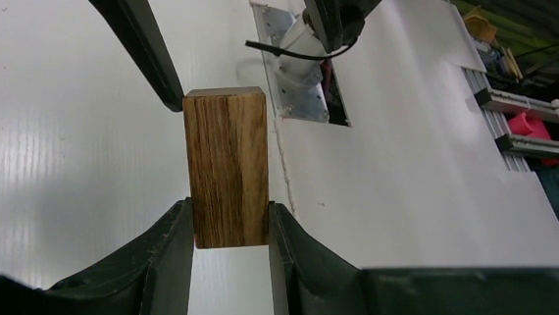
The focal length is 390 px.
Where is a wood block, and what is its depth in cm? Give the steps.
Location: (227, 118)
Edge pixels: (189, 169), (267, 165)
Size in pixels = sqrt((267 - 189)^2 + (169 - 165)^2) = 78 px
Physical size: about 2.9 cm
Distance from the camera = focal length * physical size / size in pixels = 390 * 2.9 / 78 = 14.5 cm
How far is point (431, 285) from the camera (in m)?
0.03
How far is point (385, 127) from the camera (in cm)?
60.5
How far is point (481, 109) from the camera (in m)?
0.78
